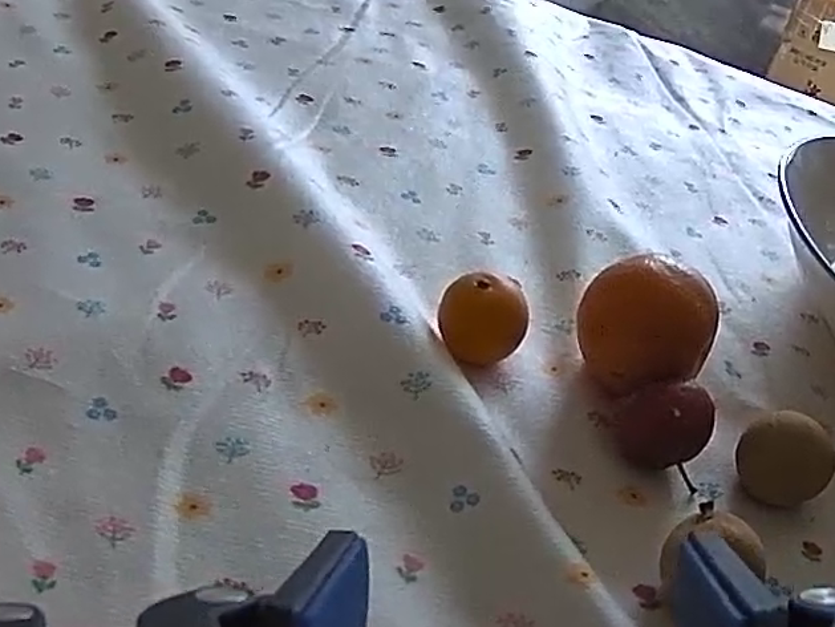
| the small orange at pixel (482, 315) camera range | 26.5 cm |
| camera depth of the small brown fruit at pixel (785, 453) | 25.5 cm |
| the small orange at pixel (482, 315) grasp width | 2.5 cm |
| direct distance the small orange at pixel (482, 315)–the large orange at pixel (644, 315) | 4.3 cm |
